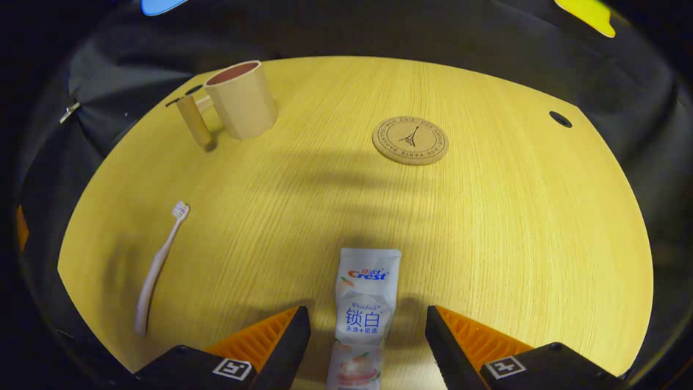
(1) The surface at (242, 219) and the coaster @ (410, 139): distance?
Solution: Estimated: 22.1 centimetres.
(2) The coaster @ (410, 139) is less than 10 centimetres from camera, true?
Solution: no
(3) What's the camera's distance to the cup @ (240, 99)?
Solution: That's 25.4 centimetres.
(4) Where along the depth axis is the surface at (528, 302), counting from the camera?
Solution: The camera is 14.6 centimetres from the surface at (528, 302).
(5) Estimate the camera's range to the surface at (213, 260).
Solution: The surface at (213, 260) sits about 20.1 centimetres away.
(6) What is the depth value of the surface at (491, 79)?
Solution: Approximately 40.2 centimetres.
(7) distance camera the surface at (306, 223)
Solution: It's 22.0 centimetres away.
